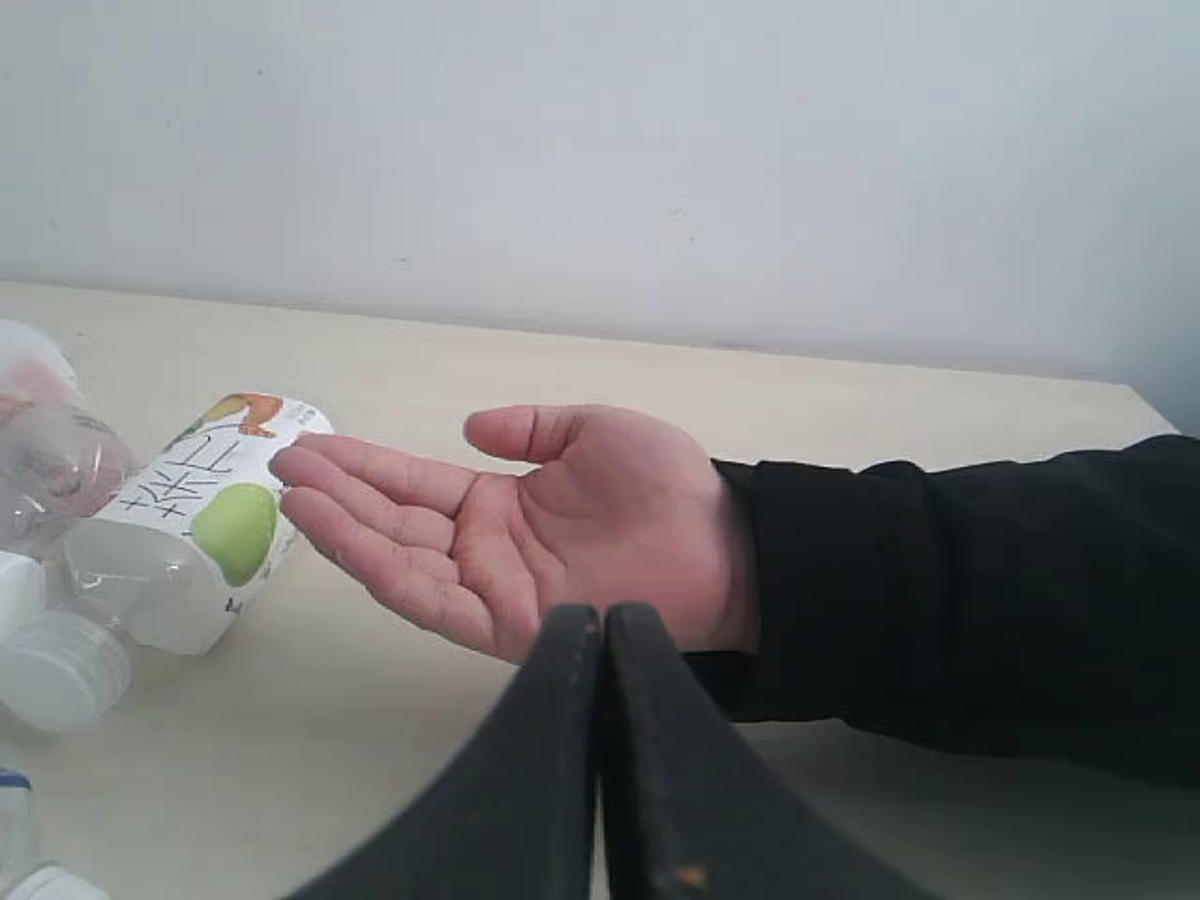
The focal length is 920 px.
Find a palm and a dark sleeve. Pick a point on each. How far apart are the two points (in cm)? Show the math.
Palm: at (623, 516), depth ≈ 27.4 cm
Dark sleeve: at (998, 608), depth ≈ 26.7 cm
Difference across the image ≈ 11.0 cm
Depth difference = 27.4 - 26.7 = 0.7 cm
Distance = √(difference across the image² + depth difference²) = √(11.0² + 0.7²) = 11.0 cm
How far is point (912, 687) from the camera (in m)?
0.273
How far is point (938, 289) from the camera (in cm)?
67.9
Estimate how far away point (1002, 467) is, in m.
0.303
